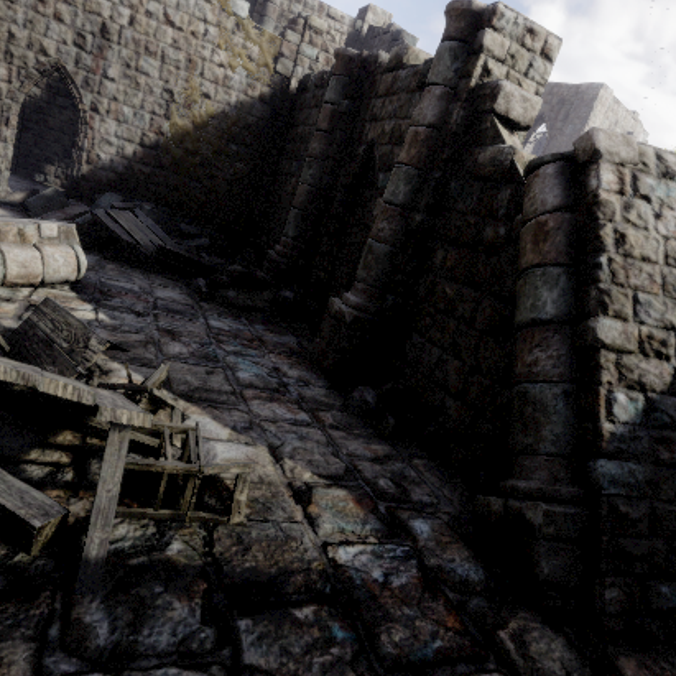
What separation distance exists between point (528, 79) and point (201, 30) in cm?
1103

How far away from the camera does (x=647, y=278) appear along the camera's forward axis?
5.29m

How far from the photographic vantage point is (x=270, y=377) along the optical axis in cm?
802

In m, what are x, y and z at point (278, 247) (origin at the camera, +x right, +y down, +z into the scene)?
(-1.46, -2.19, 12.90)

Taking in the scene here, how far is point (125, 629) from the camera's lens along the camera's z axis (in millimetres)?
2961

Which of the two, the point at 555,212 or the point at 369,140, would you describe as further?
the point at 369,140

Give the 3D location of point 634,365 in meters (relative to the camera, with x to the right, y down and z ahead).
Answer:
(2.78, 0.27, 5.02)

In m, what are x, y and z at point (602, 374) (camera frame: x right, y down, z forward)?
(2.43, 0.34, 4.91)

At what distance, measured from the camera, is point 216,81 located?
15.8 meters

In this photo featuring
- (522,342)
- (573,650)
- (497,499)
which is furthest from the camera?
(522,342)

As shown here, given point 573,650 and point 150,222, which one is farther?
point 150,222

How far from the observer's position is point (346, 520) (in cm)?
481

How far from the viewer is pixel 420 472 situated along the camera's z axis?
20.8 feet

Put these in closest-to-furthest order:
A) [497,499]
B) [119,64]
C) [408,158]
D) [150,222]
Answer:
[497,499]
[408,158]
[150,222]
[119,64]

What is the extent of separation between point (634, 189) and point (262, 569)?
509cm

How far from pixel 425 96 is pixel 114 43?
35.2 ft

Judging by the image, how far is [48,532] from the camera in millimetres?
3312

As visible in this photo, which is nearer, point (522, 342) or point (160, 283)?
point (522, 342)

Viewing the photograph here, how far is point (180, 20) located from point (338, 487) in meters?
14.9

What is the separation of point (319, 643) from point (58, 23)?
16.5 meters

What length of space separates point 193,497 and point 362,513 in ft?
5.77

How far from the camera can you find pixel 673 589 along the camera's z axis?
4628mm

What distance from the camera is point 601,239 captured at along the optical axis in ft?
17.2
